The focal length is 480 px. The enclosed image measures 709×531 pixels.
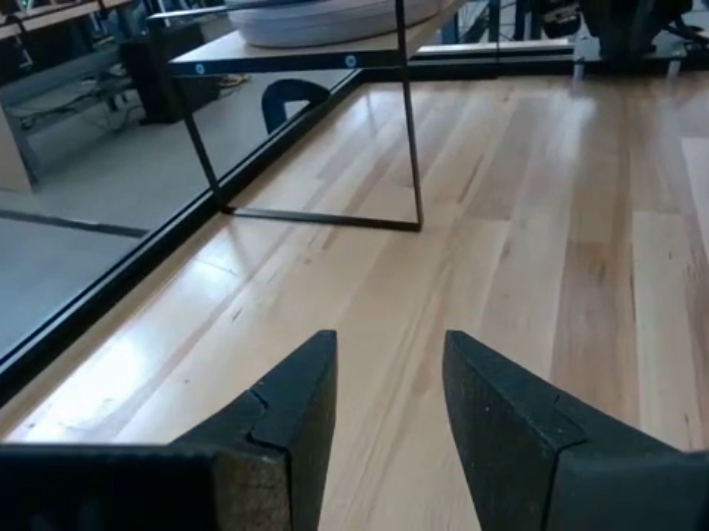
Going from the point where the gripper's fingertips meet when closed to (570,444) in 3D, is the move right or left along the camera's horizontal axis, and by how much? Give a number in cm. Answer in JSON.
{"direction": "right", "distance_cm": 1.7}

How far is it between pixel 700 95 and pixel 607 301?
0.383 metres

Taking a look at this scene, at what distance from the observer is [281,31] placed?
0.331 meters

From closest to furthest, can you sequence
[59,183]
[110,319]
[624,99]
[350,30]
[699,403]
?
1. [699,403]
2. [350,30]
3. [110,319]
4. [624,99]
5. [59,183]

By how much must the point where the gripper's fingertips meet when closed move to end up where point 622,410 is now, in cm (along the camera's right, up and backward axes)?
(12.6, -5.4, -13.1)

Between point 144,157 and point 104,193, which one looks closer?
point 104,193

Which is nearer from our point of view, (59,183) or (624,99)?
(624,99)

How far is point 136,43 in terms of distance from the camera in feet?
10.728

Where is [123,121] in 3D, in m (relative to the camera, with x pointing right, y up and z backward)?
(-1.815, 1.129, -3.735)

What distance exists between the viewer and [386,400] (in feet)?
0.879

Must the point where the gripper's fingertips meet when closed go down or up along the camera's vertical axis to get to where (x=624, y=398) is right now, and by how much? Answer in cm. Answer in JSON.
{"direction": "down", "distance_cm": 4.9}

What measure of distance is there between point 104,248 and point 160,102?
1.702 m

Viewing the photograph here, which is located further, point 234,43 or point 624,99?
point 624,99

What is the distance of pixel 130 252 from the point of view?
1.324ft

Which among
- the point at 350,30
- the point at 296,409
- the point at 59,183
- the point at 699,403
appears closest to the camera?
the point at 296,409

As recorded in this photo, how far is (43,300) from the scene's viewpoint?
6.412ft

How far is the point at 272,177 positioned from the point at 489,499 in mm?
477

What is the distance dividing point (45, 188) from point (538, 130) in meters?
3.180

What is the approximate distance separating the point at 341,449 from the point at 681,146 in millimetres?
424

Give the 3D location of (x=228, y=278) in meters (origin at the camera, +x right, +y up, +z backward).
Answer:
(-0.102, -0.010, -0.386)

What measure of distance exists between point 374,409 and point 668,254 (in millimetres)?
233

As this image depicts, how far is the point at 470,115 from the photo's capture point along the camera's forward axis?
1.906ft

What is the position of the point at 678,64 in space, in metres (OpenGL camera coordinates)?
(0.401, 0.249, -0.588)

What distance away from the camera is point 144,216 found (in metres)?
2.438

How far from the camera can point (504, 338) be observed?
29.1 cm

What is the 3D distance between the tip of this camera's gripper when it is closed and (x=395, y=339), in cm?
19.8

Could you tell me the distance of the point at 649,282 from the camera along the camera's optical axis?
31.1 cm
